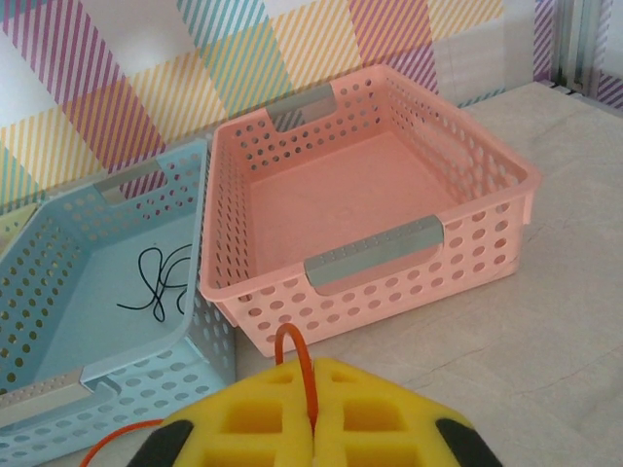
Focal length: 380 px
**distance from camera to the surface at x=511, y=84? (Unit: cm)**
Roughly 50.0 cm.

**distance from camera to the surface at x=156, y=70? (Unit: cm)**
Roughly 43.2 cm.

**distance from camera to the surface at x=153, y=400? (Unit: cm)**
Roughly 24.2 cm.

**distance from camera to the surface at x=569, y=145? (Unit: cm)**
Roughly 35.4 cm.

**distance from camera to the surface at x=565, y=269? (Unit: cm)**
Roughly 25.7 cm.

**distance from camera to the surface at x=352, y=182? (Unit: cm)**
Roughly 41.6 cm.

